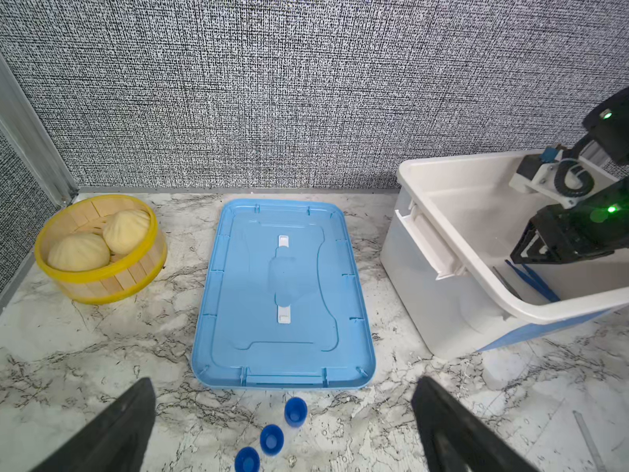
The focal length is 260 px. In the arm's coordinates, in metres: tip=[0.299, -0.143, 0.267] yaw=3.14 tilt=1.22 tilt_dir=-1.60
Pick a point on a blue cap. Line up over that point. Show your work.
Blue cap: at (296, 410)
Where the gripper would land: (262, 469)
Gap right in the picture ≈ 0.019 m
Gap up in the picture ≈ 0.018 m
Picture right, in the arm's axes = (cos(yaw), sin(yaw)) = (cos(3.14), sin(3.14)) = (-1.000, 0.002)
Picture up, in the arm's axes = (-sin(yaw), cos(yaw)) = (-0.002, -1.000)
Move = gap right * picture right + gap up * picture up = 0.019 * (-1.000, 0.002) + 0.018 * (-0.002, -1.000) = (-0.019, -0.018) m
New position = tip + move = (0.299, -0.143) + (-0.019, -0.018) = (0.280, -0.161) m
Distance to move = sqrt((-0.019)^2 + (-0.018)^2) = 0.026 m
Lined up before moving (within 0.02 m)? 0.026 >= 0.02, so no
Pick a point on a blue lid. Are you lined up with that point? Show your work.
Blue lid: at (283, 333)
Where the gripper would land: (262, 469)
Gap right in the picture ≈ 0.025 m
Gap up in the picture ≈ 0.141 m
Picture right, in the arm's axes = (cos(yaw), sin(yaw)) = (cos(3.14), sin(3.14)) = (-1.000, 0.002)
Picture up, in the arm's axes = (-sin(yaw), cos(yaw)) = (-0.002, -1.000)
Move = gap right * picture right + gap up * picture up = 0.025 * (-1.000, 0.002) + 0.141 * (-0.002, -1.000) = (-0.025, -0.141) m
New position = tip + move = (0.299, -0.143) + (-0.025, -0.141) = (0.274, -0.284) m
Distance to move = sqrt((-0.025)^2 + (-0.141)^2) = 0.143 m
Lined up (within 0.02 m)? 0.143 >= 0.02, so no
